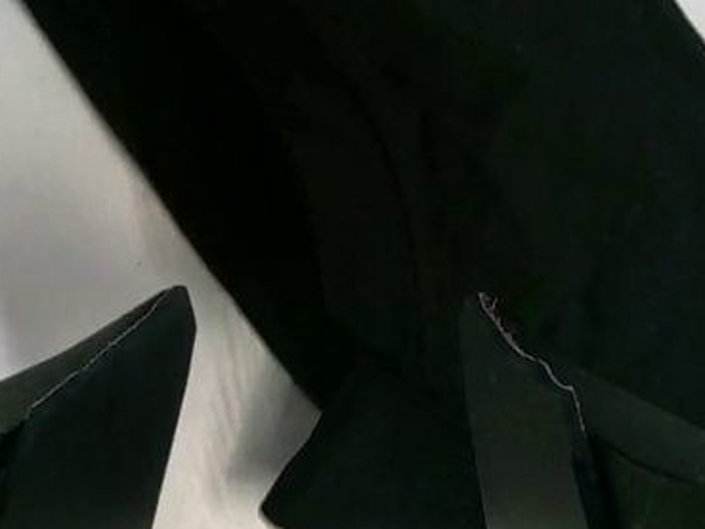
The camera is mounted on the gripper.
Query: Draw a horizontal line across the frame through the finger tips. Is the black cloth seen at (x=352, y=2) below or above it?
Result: above
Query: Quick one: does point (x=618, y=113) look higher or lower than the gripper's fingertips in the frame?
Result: higher
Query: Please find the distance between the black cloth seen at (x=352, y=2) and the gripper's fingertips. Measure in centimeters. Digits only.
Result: 8.3
